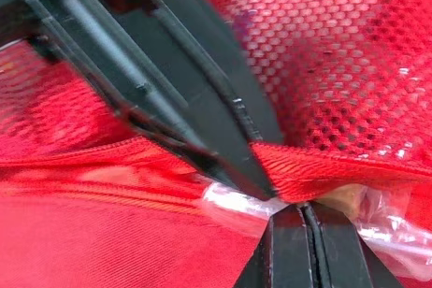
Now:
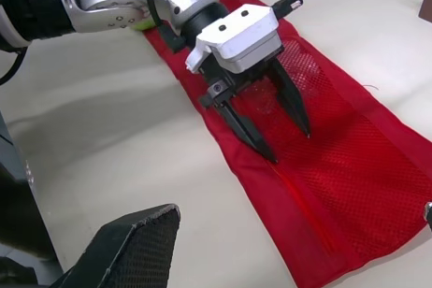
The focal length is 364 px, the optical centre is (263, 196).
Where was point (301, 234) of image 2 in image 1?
out of view
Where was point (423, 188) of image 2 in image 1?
out of view
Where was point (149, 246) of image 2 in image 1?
on the gripper
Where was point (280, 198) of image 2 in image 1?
out of view
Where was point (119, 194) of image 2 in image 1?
out of view
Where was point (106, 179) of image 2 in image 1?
out of view
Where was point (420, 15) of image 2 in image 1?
out of view
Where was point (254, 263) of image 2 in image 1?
out of view
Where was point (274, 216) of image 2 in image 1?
out of view
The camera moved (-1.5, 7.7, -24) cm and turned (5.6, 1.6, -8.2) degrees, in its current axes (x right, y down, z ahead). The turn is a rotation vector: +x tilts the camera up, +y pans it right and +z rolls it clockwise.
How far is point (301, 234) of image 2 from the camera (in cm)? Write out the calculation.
In image 1: out of view, so can't triangulate
Estimated depth ≈ 28.6 cm
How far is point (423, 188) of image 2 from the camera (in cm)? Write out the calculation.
In image 1: out of view, so can't triangulate
Estimated depth ≈ 30.8 cm
